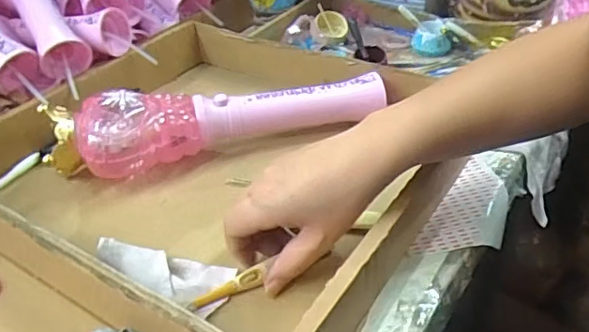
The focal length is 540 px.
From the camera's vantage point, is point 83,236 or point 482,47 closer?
point 83,236

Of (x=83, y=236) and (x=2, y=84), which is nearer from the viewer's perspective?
(x=83, y=236)

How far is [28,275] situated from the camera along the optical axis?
1.323ft

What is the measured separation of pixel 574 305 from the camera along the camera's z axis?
2.934 feet

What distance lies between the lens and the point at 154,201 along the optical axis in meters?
0.470

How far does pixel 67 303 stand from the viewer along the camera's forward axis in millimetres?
380

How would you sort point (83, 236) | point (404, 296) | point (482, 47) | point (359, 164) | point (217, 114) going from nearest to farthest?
point (359, 164) < point (404, 296) < point (83, 236) < point (217, 114) < point (482, 47)

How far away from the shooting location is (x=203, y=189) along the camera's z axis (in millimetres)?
473

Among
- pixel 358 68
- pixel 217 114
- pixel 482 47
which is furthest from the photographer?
pixel 482 47

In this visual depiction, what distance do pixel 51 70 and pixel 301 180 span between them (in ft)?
1.137

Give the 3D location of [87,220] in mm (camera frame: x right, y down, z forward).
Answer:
(-173, 46, 452)

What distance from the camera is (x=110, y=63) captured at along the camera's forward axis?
56.1 cm

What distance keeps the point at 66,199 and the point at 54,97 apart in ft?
0.370

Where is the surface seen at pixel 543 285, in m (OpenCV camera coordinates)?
(0.402, 0.193, 0.874)

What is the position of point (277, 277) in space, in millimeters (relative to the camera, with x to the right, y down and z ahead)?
(-12, 76, 371)

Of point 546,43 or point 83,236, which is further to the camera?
point 83,236

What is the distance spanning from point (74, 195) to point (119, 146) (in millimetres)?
66

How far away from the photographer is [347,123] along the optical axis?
1.761ft

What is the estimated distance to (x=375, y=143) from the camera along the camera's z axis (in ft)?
1.146

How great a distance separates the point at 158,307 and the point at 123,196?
0.186m

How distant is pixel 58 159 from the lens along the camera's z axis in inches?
17.93

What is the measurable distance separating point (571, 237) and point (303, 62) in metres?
0.506

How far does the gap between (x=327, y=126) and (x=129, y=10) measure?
301mm
